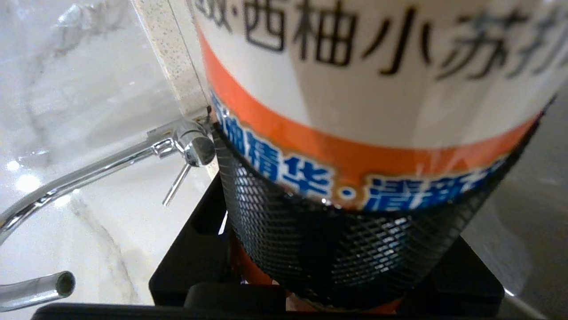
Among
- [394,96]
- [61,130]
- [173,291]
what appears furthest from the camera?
[61,130]

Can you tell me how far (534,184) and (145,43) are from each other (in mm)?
539

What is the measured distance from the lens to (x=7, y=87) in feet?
1.18

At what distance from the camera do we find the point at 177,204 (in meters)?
0.56

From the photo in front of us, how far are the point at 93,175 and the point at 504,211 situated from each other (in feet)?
1.80

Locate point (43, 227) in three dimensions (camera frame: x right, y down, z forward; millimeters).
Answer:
(-389, 103, 458)

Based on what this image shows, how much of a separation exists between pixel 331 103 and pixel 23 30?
0.47 metres

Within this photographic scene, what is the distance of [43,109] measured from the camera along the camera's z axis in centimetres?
38.7

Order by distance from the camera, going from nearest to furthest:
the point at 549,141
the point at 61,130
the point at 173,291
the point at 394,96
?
the point at 394,96, the point at 173,291, the point at 549,141, the point at 61,130

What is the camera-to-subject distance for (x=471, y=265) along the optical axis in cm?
8.0

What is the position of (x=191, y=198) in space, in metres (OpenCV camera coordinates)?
(-0.186, 0.068, 0.570)

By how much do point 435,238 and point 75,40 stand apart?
18.66 inches

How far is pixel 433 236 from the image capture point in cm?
6.1

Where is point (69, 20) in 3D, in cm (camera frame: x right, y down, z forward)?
(-27.4, -18.2, 36.2)

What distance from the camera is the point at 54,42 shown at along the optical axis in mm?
365

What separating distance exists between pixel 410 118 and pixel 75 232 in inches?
23.35

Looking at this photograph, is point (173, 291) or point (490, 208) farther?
point (490, 208)

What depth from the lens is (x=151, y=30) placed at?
1.342 feet

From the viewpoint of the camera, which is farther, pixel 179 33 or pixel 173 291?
pixel 179 33

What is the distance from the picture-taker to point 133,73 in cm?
42.3

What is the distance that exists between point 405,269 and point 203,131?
1.185 ft

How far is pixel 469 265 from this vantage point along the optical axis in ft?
0.26
